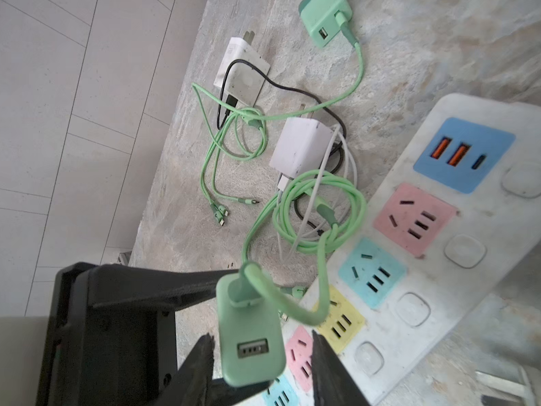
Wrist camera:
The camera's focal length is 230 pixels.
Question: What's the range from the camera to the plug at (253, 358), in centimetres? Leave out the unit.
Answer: 8.9

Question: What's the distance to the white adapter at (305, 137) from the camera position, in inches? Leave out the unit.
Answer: 8.0

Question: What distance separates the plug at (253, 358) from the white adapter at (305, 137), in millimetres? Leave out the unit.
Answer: 170

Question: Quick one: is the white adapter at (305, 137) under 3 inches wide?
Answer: yep

